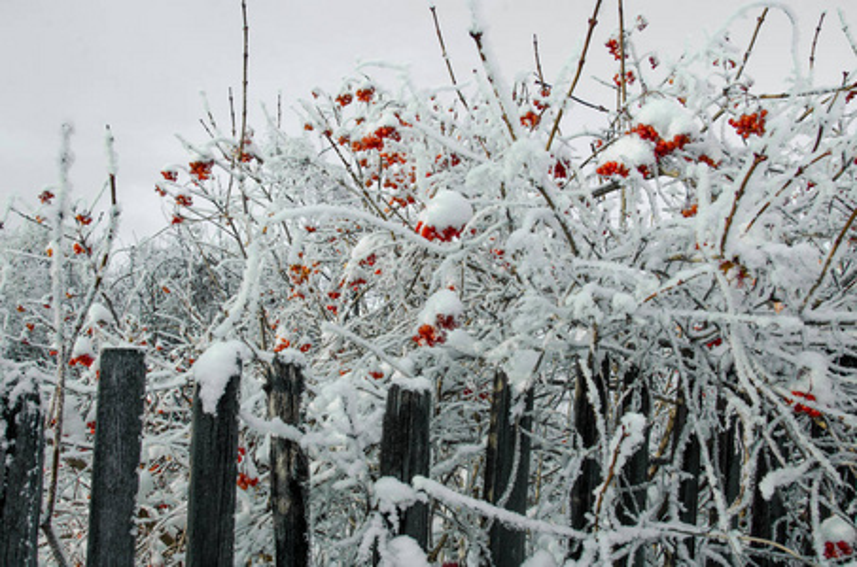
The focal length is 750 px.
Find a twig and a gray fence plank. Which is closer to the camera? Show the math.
Twig: at (59, 326), depth: about 136.6 cm
Gray fence plank: at (407, 450), depth: about 151.6 cm
Depths: 136.6 < 151.6
Closer: twig
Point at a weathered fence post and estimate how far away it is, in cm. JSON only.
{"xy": [589, 445], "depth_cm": 169.3}
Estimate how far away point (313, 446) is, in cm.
150.7
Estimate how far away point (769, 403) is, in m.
1.672
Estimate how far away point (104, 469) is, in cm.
132.0
